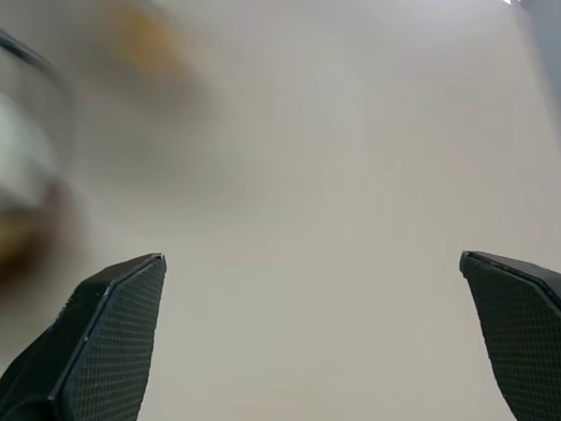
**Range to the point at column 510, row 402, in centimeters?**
8.3 centimeters

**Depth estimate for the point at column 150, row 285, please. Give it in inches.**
3.6 inches

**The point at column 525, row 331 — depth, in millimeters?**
78 millimeters

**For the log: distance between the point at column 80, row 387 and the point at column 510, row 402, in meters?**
0.079 meters

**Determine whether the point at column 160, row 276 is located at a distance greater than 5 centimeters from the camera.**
yes

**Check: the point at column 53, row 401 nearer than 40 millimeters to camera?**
no

